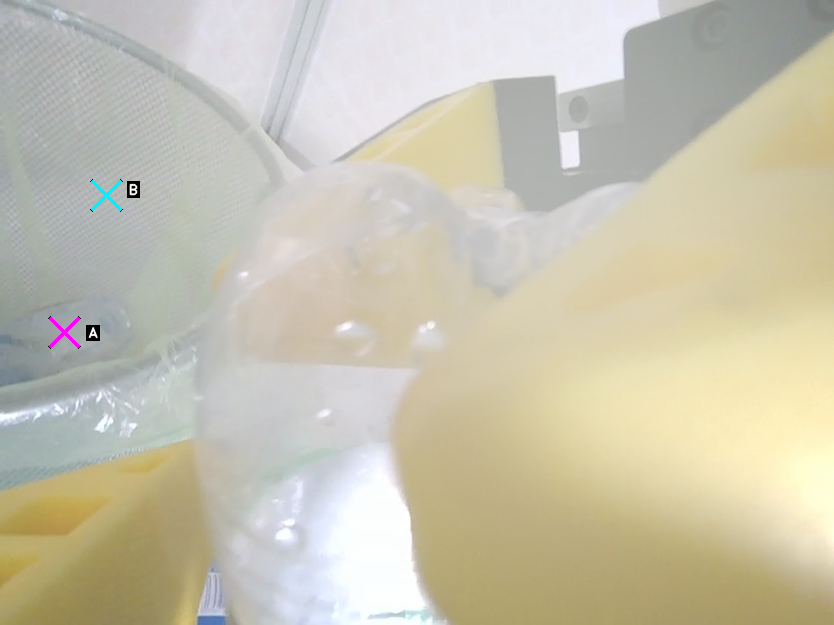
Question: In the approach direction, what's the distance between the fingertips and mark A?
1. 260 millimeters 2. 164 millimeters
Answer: 1

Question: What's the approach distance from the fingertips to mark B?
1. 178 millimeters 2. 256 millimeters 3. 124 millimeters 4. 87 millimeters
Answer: 2

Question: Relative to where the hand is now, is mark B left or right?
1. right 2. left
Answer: 2

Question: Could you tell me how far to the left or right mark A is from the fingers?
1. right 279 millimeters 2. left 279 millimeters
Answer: 2

